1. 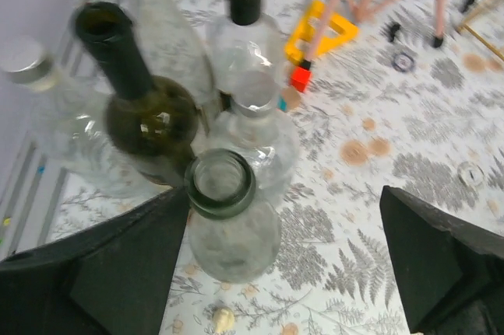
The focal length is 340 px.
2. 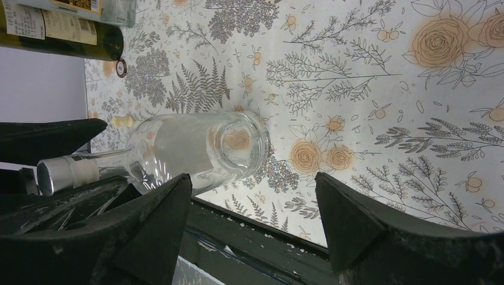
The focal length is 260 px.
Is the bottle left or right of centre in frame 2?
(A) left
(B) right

A

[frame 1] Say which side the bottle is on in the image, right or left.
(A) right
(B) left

B

